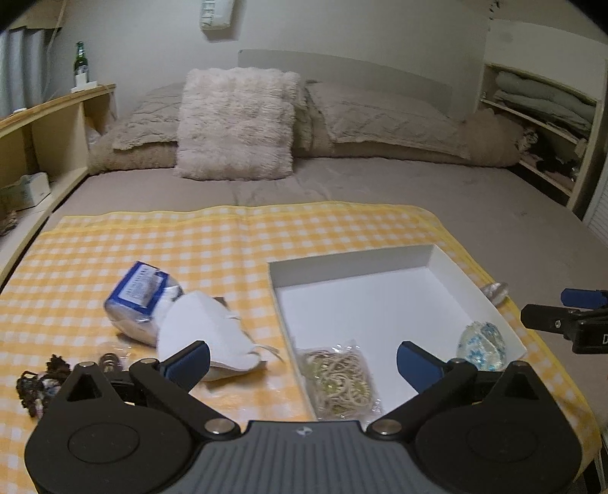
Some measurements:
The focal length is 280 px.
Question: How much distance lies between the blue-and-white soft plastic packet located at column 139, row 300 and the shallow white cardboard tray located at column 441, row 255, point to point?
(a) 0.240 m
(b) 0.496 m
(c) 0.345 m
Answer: (b)

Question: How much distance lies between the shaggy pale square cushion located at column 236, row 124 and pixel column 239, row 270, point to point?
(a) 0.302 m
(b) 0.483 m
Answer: (b)

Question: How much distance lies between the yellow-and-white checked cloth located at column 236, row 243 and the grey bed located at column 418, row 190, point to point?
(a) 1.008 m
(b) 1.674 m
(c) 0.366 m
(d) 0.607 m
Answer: (d)

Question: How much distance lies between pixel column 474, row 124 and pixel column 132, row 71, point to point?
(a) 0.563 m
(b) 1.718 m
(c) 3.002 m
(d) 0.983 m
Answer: (b)

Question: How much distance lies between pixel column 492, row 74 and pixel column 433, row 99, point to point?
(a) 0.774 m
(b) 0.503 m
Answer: (b)

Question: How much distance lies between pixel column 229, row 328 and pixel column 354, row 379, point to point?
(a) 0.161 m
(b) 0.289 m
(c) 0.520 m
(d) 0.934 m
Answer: (a)

